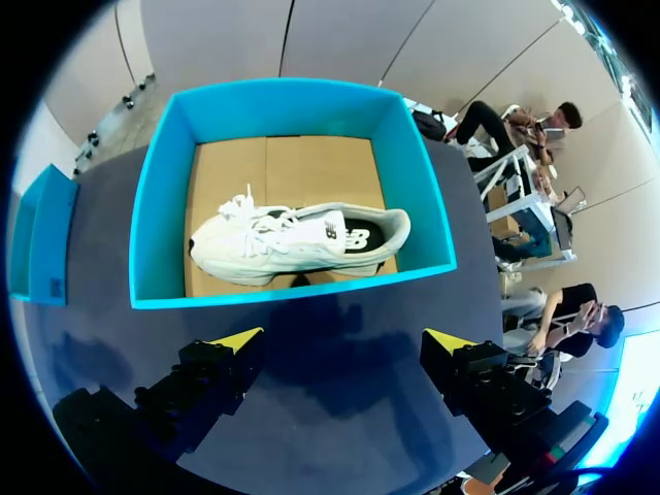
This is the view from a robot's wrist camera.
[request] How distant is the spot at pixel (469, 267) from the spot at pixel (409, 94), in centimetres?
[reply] 177.2 cm.
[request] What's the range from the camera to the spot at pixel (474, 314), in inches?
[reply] 16.2 in.
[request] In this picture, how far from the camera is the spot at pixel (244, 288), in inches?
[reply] 11.6 in.
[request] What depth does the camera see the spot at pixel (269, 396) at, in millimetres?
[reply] 274 mm.
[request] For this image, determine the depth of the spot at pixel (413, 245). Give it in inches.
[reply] 12.8 in.
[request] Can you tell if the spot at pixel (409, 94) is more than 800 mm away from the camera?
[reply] Yes.
